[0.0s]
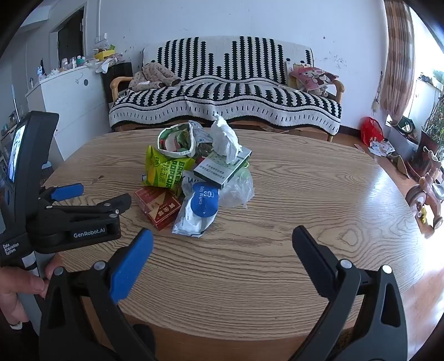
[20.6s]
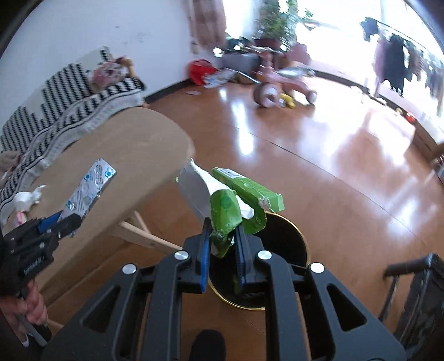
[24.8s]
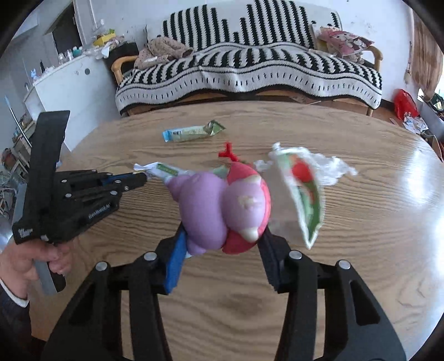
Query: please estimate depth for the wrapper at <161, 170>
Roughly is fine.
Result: About 203 mm.
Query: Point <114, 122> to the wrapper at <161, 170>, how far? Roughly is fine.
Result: About 392 mm.
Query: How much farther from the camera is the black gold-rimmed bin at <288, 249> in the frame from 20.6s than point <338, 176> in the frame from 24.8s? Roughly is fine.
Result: 243 mm.
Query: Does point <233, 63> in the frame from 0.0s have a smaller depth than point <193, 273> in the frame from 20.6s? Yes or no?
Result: No.
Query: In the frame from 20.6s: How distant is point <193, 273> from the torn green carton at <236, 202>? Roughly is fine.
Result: About 53 mm.
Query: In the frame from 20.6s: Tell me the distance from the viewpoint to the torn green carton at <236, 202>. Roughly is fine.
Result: About 105 mm.
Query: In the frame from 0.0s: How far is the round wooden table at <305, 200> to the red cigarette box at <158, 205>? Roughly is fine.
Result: About 271 mm.
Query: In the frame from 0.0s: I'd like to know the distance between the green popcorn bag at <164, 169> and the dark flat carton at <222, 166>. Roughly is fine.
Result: About 96 mm.
